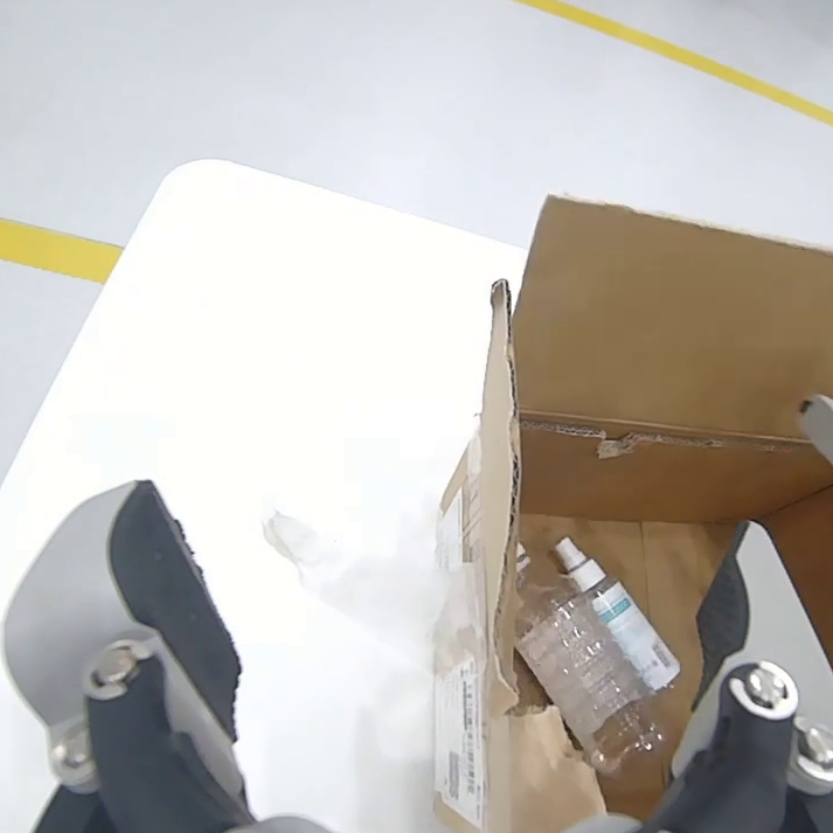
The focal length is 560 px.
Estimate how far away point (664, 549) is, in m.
0.497
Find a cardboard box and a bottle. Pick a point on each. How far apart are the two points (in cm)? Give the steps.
Cardboard box: pixel (647, 376), depth ≈ 32.4 cm
Bottle: pixel (617, 608), depth ≈ 43.4 cm
Offset across the image ≈ 15.6 cm
Depth offset = 43.4 - 32.4 = 11.0 cm
Distance = sqrt(offset across the image^2 + depth offset^2) = sqrt(15.6^2 + 11.0^2) = 19.1 cm
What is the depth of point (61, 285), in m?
1.111
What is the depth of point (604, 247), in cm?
26.3
